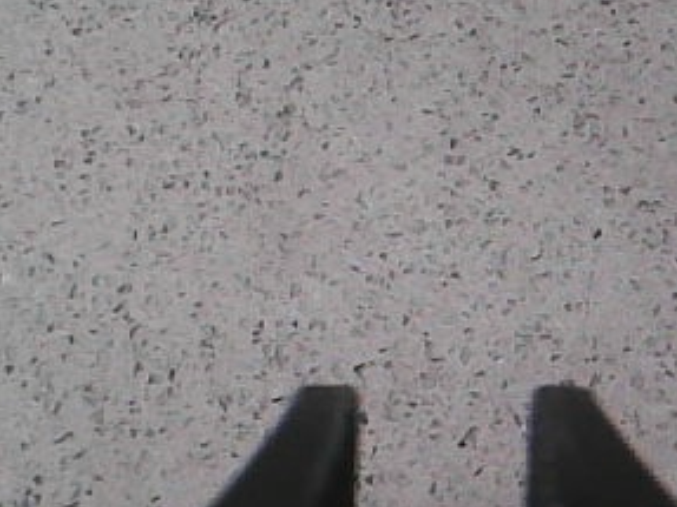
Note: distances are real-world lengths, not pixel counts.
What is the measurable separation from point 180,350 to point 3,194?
0.191 feet

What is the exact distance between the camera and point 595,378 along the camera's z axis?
0.849 ft

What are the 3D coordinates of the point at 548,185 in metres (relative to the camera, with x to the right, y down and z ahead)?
(0.051, -0.017, 0.279)

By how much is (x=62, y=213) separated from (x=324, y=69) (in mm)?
72

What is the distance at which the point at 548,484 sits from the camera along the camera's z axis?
0.320 feet

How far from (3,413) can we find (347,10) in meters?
0.129

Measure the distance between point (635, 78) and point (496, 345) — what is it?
0.083 metres

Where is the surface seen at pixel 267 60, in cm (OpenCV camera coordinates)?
(-1.8, -4.9, 29.5)

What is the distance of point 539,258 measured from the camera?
0.890ft

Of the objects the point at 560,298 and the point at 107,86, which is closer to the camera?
the point at 560,298

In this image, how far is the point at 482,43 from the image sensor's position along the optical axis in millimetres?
297

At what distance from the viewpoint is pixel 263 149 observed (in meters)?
0.285

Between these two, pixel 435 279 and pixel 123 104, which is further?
pixel 123 104

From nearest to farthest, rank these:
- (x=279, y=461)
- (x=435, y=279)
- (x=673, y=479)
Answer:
(x=279, y=461) < (x=673, y=479) < (x=435, y=279)

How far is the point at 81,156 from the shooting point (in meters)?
0.284

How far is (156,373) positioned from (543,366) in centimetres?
8.5

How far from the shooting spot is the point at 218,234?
0.902ft

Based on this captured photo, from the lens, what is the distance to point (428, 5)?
30.3cm

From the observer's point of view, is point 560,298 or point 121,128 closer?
point 560,298

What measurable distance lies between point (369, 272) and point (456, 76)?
59 mm

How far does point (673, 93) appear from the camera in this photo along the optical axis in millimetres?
290

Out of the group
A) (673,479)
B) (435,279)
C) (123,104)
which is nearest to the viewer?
(673,479)

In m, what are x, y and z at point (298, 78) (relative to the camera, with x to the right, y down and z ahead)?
(-0.010, -0.044, 0.293)
